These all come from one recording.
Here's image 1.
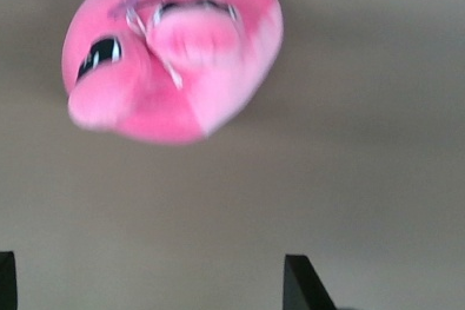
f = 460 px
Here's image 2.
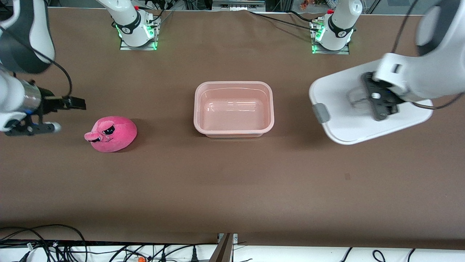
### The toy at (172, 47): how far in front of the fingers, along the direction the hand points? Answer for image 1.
99 millimetres.

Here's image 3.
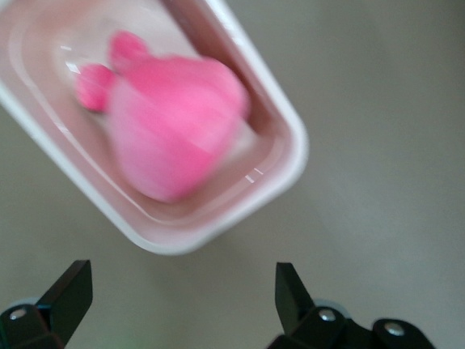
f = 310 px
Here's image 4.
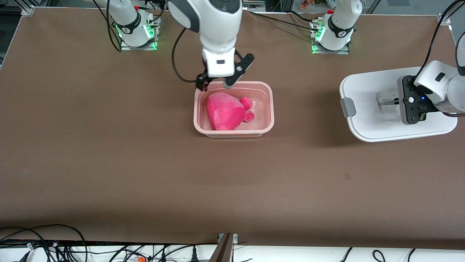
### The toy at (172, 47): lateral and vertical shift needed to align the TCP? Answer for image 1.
5 millimetres right, 78 millimetres up.

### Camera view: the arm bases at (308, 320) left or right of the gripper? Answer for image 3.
Right.

